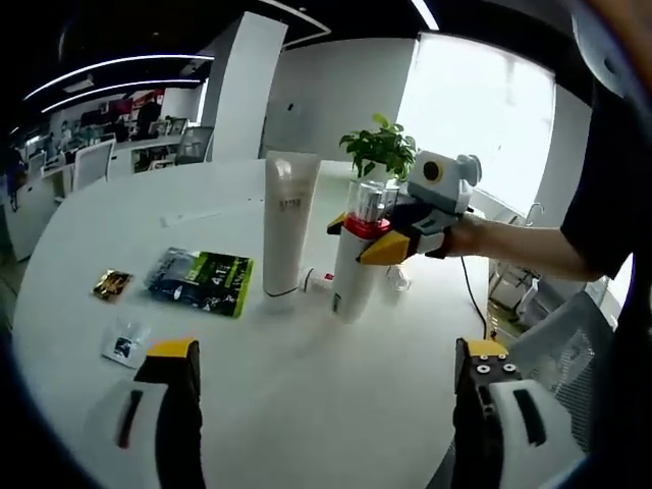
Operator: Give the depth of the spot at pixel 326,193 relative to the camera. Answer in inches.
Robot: The spot at pixel 326,193 appears at a camera distance of 28.7 inches.
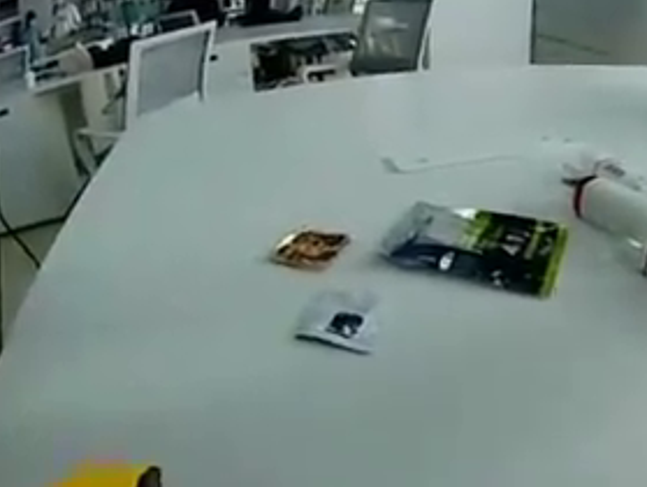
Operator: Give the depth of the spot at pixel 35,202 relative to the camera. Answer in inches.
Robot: The spot at pixel 35,202 appears at a camera distance of 94.5 inches.
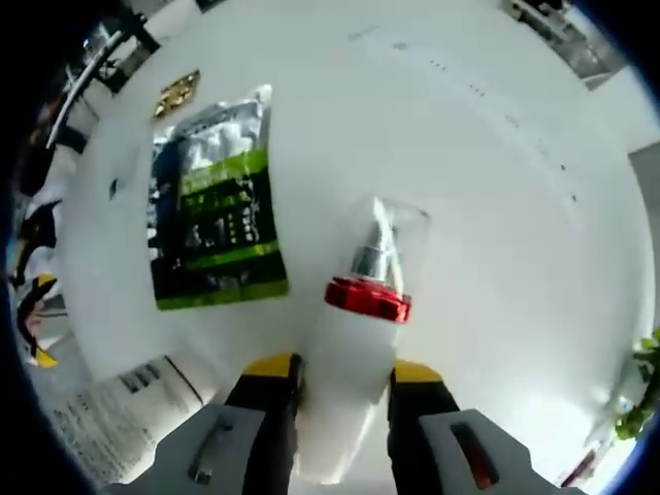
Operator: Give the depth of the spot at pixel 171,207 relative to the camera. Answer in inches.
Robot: The spot at pixel 171,207 appears at a camera distance of 4.8 inches.
